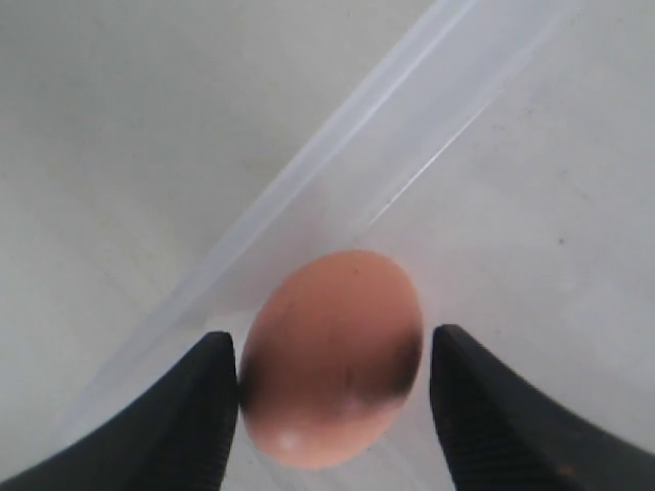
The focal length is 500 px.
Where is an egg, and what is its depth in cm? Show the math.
Location: (333, 358)
Edges: (260, 311), (401, 405)
Size in pixels = √((401 − 260)² + (405 − 311)²) = 169 px
True size ≈ 4.1 cm
Distance = focal length × true size / size in pixels = 500 × 4.1 / 169 = 12.1 cm
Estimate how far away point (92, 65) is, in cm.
20.1
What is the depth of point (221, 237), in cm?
17.9
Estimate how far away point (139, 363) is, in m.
0.19
